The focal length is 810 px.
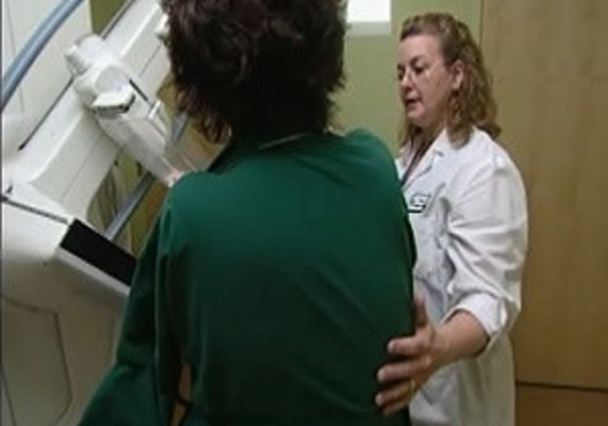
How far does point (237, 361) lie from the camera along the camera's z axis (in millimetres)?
957

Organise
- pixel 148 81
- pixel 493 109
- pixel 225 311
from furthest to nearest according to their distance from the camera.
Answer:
pixel 493 109 → pixel 148 81 → pixel 225 311

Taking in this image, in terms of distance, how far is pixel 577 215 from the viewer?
2.62 metres

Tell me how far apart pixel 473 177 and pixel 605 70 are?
47.7 inches

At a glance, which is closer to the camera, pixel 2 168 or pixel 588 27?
pixel 2 168

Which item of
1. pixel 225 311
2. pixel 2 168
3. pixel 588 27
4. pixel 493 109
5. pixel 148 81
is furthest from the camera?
pixel 588 27

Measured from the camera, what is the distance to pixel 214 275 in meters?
0.93

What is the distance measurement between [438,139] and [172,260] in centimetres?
89

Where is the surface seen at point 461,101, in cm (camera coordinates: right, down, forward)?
(33, -23, 170)

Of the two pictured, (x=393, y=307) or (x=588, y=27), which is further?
(x=588, y=27)

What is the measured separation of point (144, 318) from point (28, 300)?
0.85 ft

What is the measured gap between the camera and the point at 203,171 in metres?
1.00

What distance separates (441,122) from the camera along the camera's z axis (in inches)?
68.1

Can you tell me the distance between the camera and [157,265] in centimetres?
95

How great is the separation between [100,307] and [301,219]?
1.49ft

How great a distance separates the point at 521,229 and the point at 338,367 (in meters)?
0.65

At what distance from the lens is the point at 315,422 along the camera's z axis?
1.01 m

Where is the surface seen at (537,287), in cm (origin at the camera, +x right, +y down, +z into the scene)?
(77, 25, 269)

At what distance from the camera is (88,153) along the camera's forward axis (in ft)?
4.33

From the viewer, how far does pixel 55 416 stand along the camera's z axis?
1.39 meters

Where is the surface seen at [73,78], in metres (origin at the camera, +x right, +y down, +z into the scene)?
(-0.37, -0.22, 1.31)

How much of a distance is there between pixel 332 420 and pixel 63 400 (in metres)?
0.60

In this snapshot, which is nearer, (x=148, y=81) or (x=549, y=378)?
(x=148, y=81)
